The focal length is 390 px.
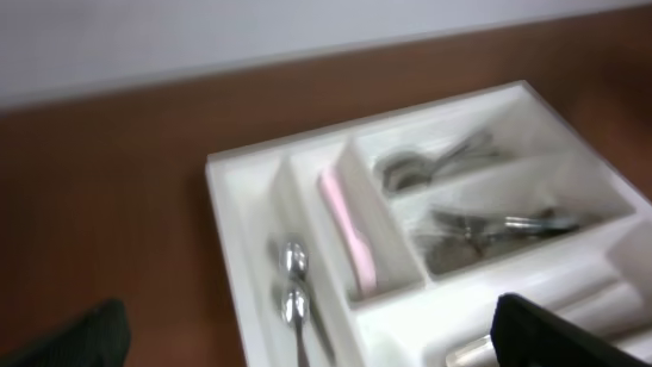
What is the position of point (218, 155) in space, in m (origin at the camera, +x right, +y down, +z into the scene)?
(-0.144, -0.038, 0.514)

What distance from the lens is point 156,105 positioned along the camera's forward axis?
0.576 m

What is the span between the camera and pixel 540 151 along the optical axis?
496 millimetres

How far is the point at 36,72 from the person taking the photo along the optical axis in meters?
0.565

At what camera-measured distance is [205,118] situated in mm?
560

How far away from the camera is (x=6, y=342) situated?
0.364 meters

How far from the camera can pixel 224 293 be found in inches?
15.66

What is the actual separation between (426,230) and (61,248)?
413 mm

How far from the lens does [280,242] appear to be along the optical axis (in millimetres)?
431

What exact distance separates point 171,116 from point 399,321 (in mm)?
425

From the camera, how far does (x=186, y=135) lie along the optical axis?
537 millimetres

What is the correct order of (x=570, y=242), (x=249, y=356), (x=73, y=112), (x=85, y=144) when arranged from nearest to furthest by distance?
(x=249, y=356), (x=570, y=242), (x=85, y=144), (x=73, y=112)

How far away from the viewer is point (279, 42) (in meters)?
0.628

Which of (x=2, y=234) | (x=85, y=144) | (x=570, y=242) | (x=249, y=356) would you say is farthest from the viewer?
(x=85, y=144)

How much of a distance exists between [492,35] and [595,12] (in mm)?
228

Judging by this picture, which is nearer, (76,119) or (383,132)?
(383,132)

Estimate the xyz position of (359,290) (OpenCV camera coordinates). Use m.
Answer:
(0.034, 0.109, 0.399)

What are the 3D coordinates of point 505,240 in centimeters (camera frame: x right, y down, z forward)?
(19.6, 6.2, 42.8)

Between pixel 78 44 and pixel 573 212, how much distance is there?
70.1cm

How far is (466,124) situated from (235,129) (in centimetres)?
31.7

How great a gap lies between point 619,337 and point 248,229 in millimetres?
376

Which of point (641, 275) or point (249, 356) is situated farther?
point (641, 275)
